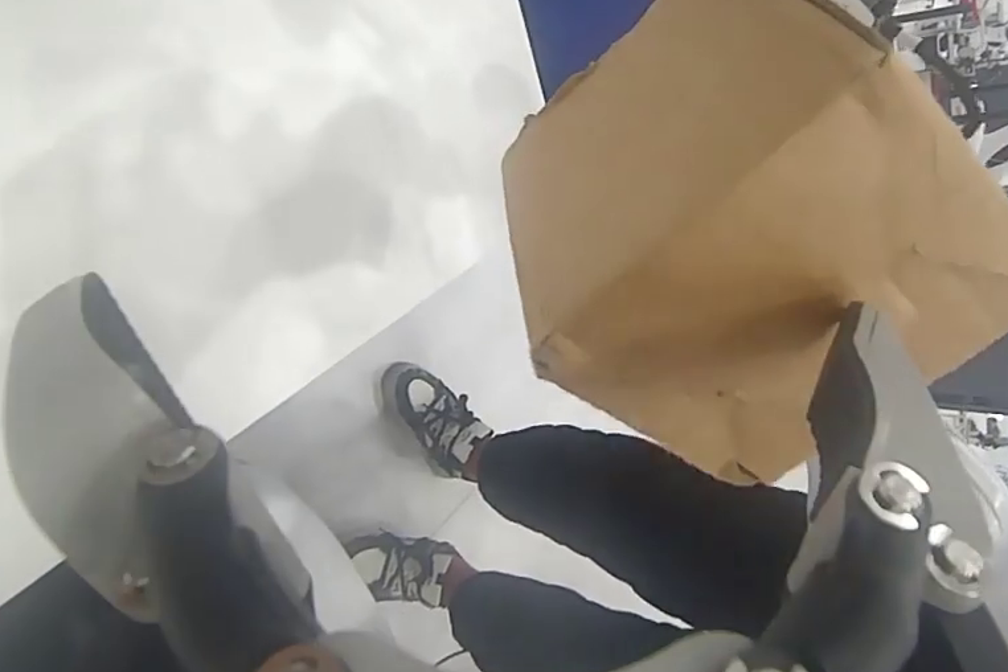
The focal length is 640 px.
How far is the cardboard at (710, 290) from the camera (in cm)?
11.5
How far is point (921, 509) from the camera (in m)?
0.080
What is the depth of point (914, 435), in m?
0.094
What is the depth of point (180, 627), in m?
0.063
